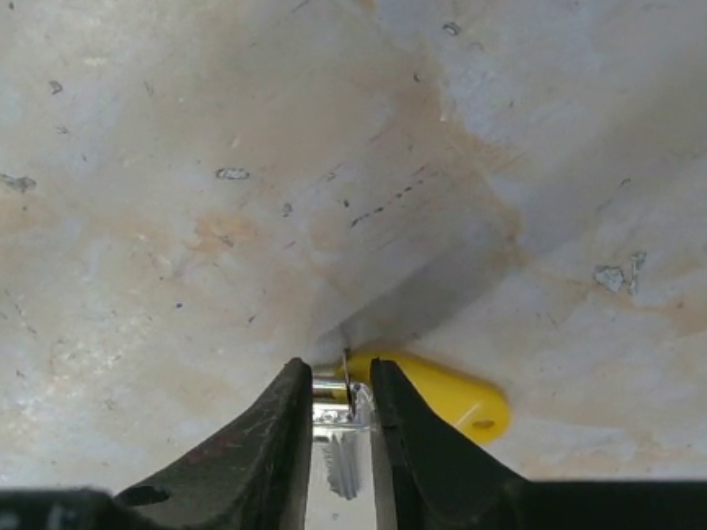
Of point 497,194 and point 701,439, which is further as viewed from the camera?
point 701,439

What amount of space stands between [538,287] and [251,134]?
7.2 centimetres

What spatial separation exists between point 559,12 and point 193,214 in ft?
0.259

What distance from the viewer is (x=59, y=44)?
0.112 m

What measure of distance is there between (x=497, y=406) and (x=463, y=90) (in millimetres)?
84

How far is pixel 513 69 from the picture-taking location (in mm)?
115

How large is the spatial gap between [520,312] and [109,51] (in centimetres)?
10.1

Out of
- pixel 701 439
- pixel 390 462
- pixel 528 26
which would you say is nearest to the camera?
pixel 390 462

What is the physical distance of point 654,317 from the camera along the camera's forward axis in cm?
15.0

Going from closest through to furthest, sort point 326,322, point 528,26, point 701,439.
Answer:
1. point 528,26
2. point 326,322
3. point 701,439

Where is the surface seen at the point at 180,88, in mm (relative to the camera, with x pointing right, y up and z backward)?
(-31, 32, -117)

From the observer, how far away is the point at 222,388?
0.161m

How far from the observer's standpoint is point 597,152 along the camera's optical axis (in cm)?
12.5

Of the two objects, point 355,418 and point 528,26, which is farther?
point 355,418

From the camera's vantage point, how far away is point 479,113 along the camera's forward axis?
12.0 centimetres

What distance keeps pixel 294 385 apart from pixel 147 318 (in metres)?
0.048

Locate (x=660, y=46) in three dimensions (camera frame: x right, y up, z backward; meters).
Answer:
(0.055, 0.039, -0.113)

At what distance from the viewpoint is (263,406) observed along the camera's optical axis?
0.109 metres

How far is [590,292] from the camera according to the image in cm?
14.5

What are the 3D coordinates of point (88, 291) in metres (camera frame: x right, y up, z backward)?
(-0.059, -0.006, -0.143)

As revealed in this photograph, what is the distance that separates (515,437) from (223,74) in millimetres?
122

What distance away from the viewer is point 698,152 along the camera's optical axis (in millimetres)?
125
